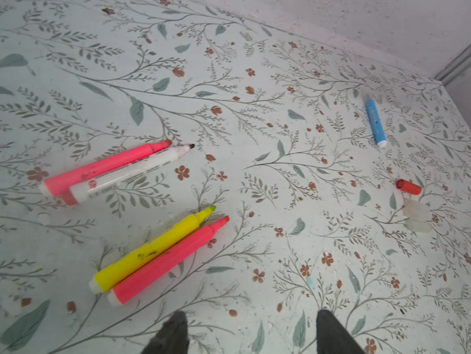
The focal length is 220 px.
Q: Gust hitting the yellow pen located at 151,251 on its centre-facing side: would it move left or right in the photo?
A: left
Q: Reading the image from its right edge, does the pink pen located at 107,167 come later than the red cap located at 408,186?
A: yes
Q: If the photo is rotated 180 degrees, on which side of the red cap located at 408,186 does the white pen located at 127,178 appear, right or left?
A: right
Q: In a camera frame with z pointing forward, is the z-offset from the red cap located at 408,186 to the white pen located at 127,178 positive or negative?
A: negative
